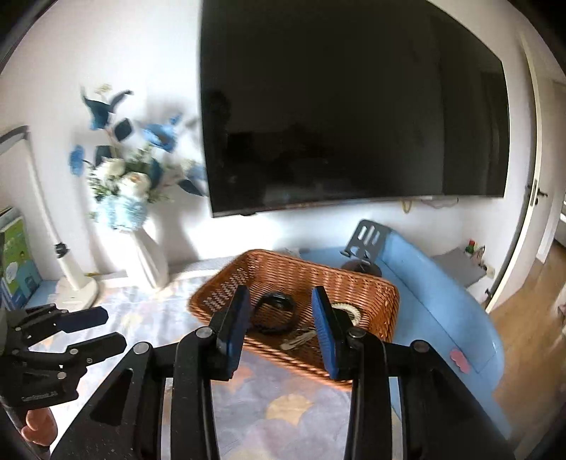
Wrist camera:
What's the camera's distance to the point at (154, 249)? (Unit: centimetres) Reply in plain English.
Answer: In camera coordinates, the point at (154, 249) has a depth of 38.8 cm.
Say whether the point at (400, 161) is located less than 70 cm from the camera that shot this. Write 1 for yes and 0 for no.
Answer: 1
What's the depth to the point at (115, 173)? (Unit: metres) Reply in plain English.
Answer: The depth of the point at (115, 173) is 0.280 m.
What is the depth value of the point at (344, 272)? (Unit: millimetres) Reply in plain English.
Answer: The estimated depth of the point at (344, 272) from the camera is 349 mm.
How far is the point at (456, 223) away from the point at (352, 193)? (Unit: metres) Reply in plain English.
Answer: The 3D distance between the point at (456, 223) and the point at (352, 193) comes to 0.562 m.
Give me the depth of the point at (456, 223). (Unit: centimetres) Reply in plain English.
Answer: Relative to the camera, the point at (456, 223) sits at a depth of 60.6 cm.
